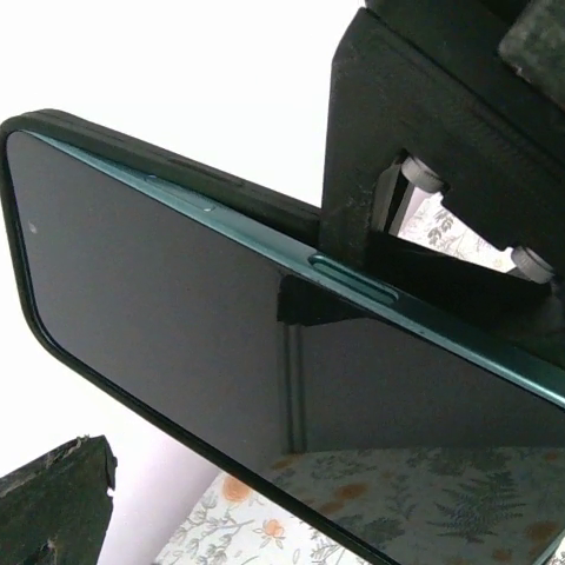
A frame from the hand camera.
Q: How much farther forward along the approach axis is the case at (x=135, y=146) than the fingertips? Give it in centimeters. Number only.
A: 3.9
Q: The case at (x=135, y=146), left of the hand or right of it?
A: left
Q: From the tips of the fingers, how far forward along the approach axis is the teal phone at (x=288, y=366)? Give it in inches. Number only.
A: 0.6
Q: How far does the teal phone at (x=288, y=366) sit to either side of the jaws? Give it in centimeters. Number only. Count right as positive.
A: -1.3
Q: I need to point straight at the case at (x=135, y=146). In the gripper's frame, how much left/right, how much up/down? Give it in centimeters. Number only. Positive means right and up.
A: (-4.7, 5.2)
